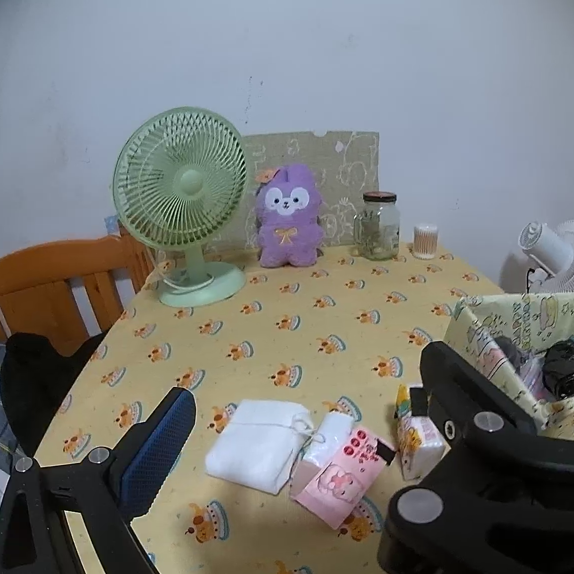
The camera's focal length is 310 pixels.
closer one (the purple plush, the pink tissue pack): The pink tissue pack.
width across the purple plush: 12 cm.
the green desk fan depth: 37 cm.
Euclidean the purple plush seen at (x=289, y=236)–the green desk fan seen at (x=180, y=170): 28 cm.
